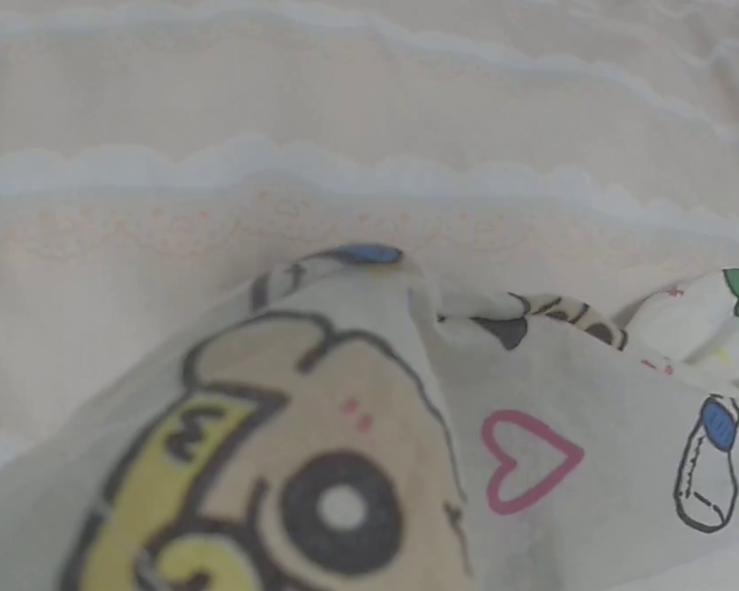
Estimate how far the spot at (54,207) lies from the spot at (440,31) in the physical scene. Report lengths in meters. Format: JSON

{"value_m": 0.160}

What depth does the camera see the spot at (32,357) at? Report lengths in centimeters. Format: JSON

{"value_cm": 8.3}

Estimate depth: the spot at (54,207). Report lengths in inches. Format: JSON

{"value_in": 3.9}

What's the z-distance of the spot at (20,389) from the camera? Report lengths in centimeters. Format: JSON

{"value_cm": 7.9}

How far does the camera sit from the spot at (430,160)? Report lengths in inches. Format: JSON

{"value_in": 5.5}

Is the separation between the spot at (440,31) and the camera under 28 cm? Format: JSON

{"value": true}

